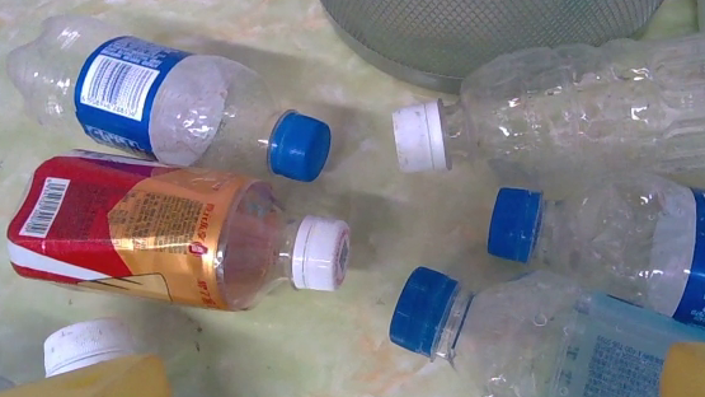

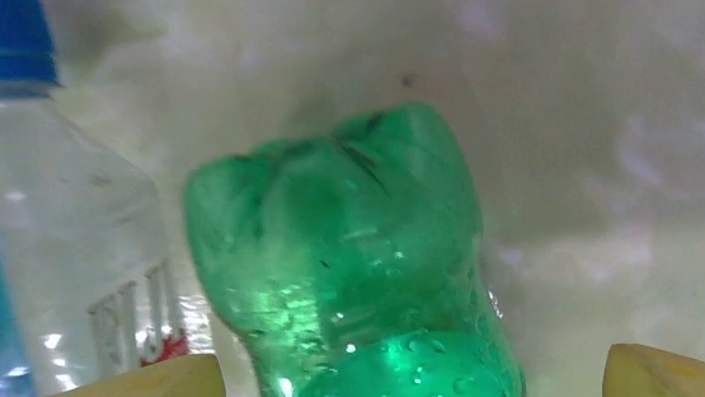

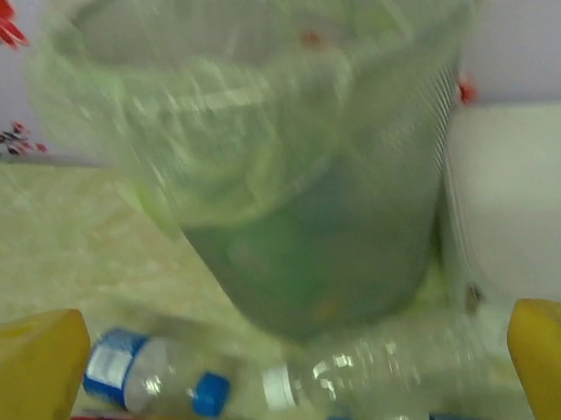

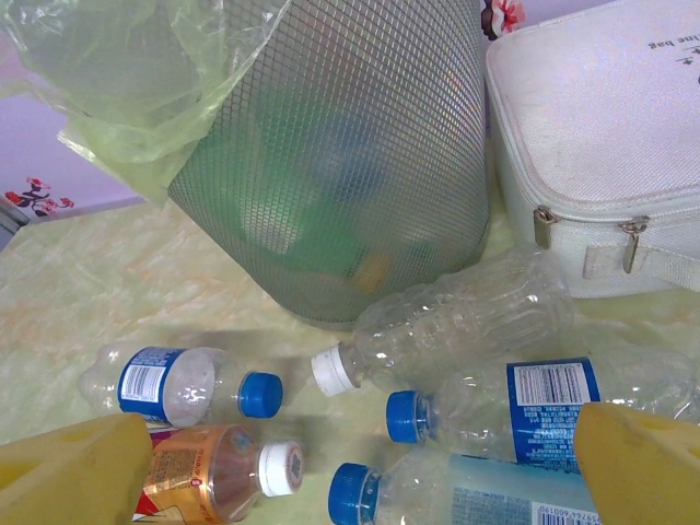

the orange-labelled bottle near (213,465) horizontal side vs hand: Left
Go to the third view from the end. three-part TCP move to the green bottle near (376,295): 0.007 m left, 0.012 m up and 0.008 m forward
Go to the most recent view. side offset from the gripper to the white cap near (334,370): 0.014 m left
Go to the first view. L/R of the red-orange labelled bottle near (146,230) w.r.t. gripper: Left
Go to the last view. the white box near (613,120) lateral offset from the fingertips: 0.155 m right
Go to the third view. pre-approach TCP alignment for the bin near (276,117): 0.007 m left and 0.018 m up
